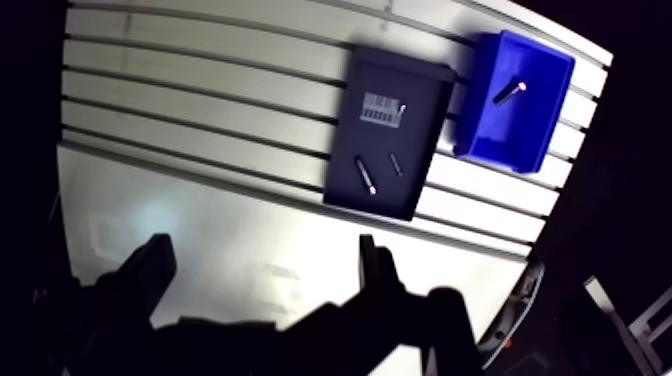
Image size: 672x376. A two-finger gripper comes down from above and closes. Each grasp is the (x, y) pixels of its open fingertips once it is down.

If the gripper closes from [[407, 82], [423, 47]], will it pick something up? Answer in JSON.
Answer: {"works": true}

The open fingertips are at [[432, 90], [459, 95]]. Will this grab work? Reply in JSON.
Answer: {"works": false, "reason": "blocked"}

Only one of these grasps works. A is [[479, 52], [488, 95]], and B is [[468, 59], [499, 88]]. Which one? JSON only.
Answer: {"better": "B", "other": "slips"}

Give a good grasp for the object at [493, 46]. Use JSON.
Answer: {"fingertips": [[463, 83], [496, 95]]}

